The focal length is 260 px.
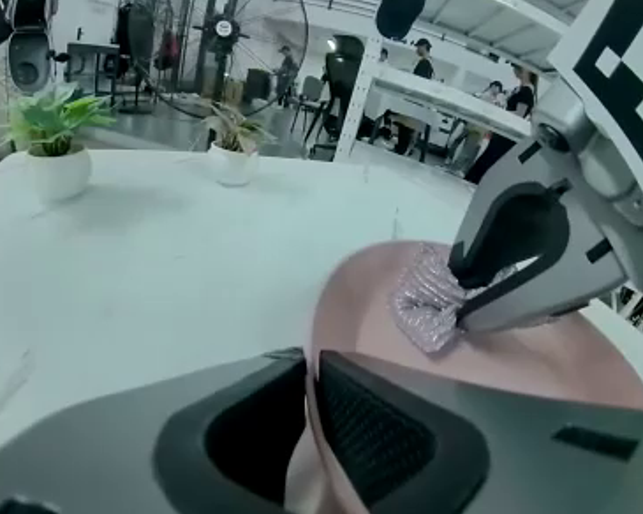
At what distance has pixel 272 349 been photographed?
0.453ft

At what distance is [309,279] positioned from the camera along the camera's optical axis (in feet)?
0.642

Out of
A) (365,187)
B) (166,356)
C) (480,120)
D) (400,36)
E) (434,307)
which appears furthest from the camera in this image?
(480,120)

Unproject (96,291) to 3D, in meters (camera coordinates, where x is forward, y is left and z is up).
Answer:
(0.126, 0.130, -0.023)

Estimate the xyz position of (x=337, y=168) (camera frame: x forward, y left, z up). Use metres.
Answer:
(0.492, -0.032, 0.172)

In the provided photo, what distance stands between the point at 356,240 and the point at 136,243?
0.196 meters

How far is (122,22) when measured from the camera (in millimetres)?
1995

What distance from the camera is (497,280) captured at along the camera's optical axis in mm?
168

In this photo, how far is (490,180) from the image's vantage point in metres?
0.145

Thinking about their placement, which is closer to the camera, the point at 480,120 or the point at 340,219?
the point at 340,219

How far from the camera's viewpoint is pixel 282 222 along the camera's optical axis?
254mm

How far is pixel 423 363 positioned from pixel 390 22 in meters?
1.012

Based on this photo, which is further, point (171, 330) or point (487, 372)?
point (487, 372)

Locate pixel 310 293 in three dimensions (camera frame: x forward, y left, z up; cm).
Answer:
(18.4, 0.7, -2.5)

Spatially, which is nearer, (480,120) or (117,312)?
(117,312)

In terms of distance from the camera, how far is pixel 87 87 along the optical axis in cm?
211.7

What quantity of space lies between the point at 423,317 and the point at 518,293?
0.182 feet

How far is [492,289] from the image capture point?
137mm

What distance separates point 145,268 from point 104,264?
0.028m

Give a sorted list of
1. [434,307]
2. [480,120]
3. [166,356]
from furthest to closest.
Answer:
[480,120], [434,307], [166,356]

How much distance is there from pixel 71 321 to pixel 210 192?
0.621ft

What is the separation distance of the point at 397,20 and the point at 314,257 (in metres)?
0.945

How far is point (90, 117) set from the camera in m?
0.157
